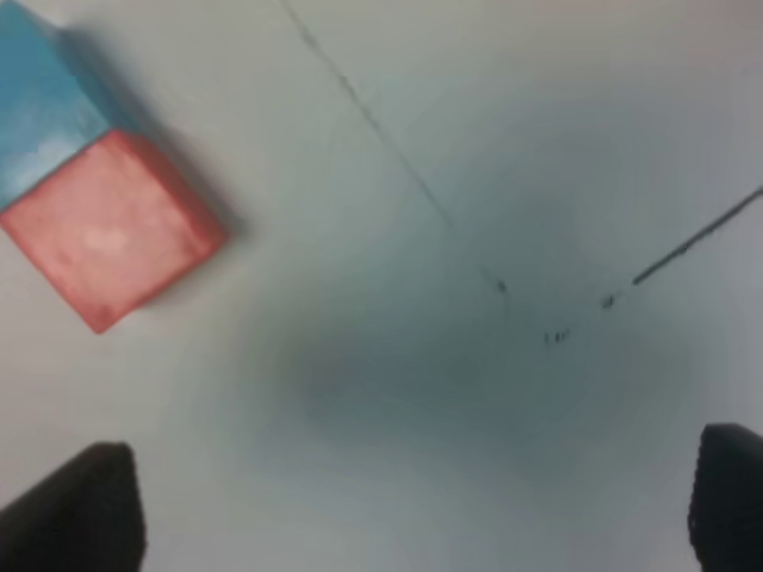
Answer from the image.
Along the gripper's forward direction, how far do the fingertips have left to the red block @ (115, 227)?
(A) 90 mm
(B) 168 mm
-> A
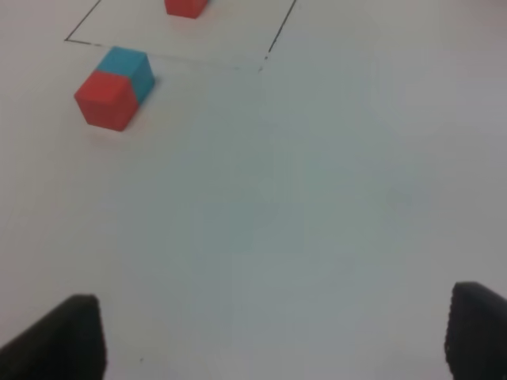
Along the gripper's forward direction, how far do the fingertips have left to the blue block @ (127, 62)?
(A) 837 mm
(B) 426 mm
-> B
